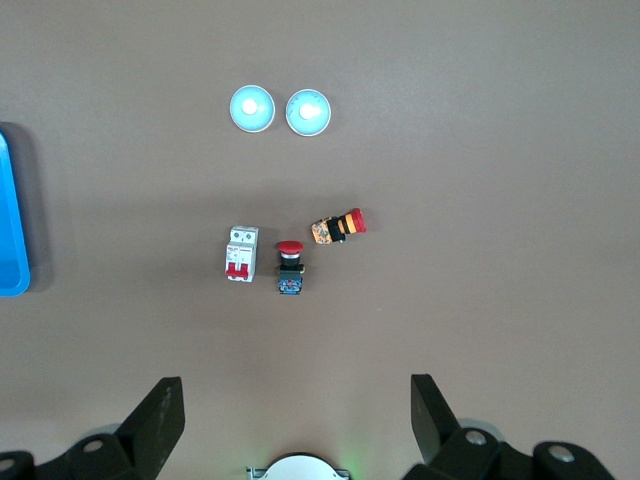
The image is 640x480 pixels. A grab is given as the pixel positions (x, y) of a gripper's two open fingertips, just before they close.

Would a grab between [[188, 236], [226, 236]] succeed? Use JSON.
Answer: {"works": false, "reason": "misses"}

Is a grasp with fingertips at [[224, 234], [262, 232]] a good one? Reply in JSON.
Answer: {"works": true}

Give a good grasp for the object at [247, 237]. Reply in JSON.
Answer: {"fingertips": [[224, 251], [262, 255]]}

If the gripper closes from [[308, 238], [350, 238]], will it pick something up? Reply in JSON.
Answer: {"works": true}

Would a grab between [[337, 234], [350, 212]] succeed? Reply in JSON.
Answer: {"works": false, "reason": "too_narrow"}

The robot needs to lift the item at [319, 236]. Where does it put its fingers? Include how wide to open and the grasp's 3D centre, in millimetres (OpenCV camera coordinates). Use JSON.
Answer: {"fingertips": [[332, 209], [344, 244]], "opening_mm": 57, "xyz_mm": [25, -22, 587]}

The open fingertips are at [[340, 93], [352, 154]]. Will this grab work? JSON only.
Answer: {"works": false, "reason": "misses"}

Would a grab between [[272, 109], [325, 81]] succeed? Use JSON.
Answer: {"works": false, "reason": "slips"}

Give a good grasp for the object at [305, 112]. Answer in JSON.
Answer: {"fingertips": [[283, 128], [334, 99]]}

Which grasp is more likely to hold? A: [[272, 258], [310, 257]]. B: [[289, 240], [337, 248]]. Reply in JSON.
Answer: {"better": "A", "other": "finger_hits_object"}

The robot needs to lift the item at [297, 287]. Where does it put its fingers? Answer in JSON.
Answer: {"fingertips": [[273, 265], [310, 266]]}

